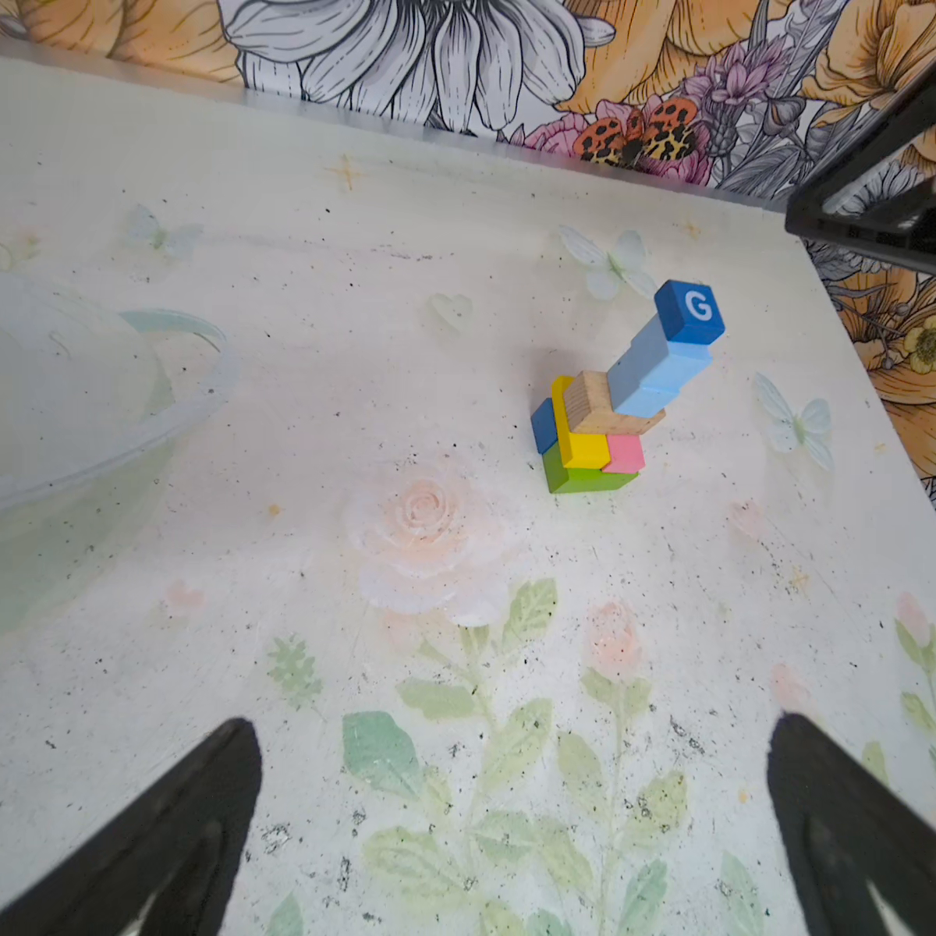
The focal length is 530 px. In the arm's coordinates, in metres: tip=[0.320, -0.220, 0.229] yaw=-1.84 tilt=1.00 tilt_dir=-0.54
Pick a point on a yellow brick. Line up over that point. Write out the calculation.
Yellow brick: pixel (581, 446)
Spot straight below the gripper: (349, 750)
Error right in the picture ~ 0.121 m
Error up in the picture ~ 0.168 m
Picture right, in the arm's axes = (cos(yaw), sin(yaw)) = (cos(-1.84), sin(-1.84)) = (-0.266, -0.964)
Picture up, in the arm's axes = (-sin(yaw), cos(yaw)) = (0.964, -0.266)
Move = error right * picture right + error up * picture up = 0.121 * (-0.266, -0.964) + 0.168 * (0.964, -0.266) = (0.130, -0.161) m
Goal = tip + move = (0.320, -0.220) + (0.130, -0.161) = (0.450, -0.381) m
Distance to move = sqrt(0.130**2 + (-0.161)**2) = 0.207 m
Lined up before moving (within 0.02 m)? 0.207 >= 0.02, so no
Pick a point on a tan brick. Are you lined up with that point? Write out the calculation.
Tan brick: pixel (589, 399)
Spot straight below the gripper: (349, 750)
Error right in the picture ~ 0.111 m
Error up in the picture ~ 0.183 m
Picture right, in the arm's axes = (cos(yaw), sin(yaw)) = (cos(-1.84), sin(-1.84)) = (-0.266, -0.964)
Picture up, in the arm's axes = (-sin(yaw), cos(yaw)) = (0.964, -0.266)
Move = error right * picture right + error up * picture up = 0.111 * (-0.266, -0.964) + 0.183 * (0.964, -0.266) = (0.147, -0.156) m
Goal = tip + move = (0.320, -0.220) + (0.147, -0.156) = (0.467, -0.376) m
Distance to move = sqrt(0.147**2 + (-0.156)**2) = 0.214 m
Lined up (within 0.02 m)? 0.214 >= 0.02, so no
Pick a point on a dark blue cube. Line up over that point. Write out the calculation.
Dark blue cube: pixel (690, 313)
Spot straight below the gripper: (349, 750)
Error right in the picture ~ 0.131 m
Error up in the picture ~ 0.194 m
Picture right, in the arm's axes = (cos(yaw), sin(yaw)) = (cos(-1.84), sin(-1.84)) = (-0.266, -0.964)
Picture up, in the arm's axes = (-sin(yaw), cos(yaw)) = (0.964, -0.266)
Move = error right * picture right + error up * picture up = 0.131 * (-0.266, -0.964) + 0.194 * (0.964, -0.266) = (0.152, -0.178) m
Goal = tip + move = (0.320, -0.220) + (0.152, -0.178) = (0.472, -0.398) m
Distance to move = sqrt(0.152**2 + (-0.178)**2) = 0.234 m
Lined up before moving (within 0.02 m)? 0.234 >= 0.02, so no
